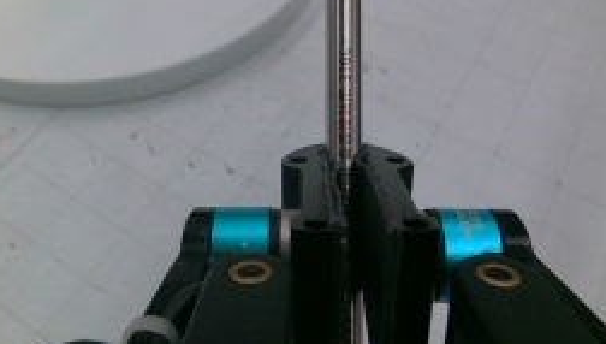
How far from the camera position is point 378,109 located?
208 millimetres

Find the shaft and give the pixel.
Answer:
(340, 32)

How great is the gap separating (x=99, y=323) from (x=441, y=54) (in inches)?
6.72

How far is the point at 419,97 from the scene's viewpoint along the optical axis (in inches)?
8.39

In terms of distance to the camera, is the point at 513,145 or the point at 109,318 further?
the point at 513,145

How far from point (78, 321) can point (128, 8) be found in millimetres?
128

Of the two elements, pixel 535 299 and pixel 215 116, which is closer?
pixel 535 299

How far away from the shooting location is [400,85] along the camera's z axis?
0.216 m

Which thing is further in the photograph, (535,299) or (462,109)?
(462,109)

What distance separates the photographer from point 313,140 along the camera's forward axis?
19.9 centimetres

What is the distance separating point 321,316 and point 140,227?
0.364 ft

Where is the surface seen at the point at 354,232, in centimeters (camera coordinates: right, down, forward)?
(0.9, 1.1, 9.5)

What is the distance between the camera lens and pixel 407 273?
7.7 centimetres

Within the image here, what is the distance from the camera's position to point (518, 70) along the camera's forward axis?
0.225m

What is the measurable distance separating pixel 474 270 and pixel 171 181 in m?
0.135

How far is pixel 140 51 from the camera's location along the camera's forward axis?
0.661 ft

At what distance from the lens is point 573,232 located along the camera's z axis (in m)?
0.185

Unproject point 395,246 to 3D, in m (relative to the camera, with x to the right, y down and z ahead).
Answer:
(0.013, 0.011, 0.077)
